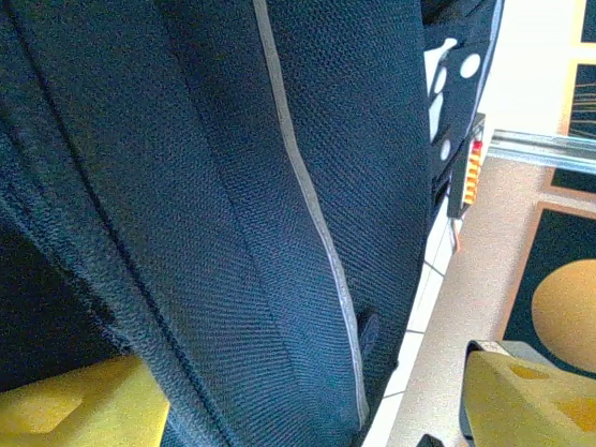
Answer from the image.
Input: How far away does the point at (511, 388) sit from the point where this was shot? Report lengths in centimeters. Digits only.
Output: 7.3
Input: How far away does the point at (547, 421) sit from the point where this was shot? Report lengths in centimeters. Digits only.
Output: 6.3
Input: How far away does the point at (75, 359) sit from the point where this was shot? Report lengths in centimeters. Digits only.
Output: 8.7
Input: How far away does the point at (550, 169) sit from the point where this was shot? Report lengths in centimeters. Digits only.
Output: 73.2
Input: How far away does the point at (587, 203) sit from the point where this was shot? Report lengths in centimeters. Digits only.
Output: 69.4
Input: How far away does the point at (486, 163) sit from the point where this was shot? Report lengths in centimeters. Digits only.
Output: 78.4
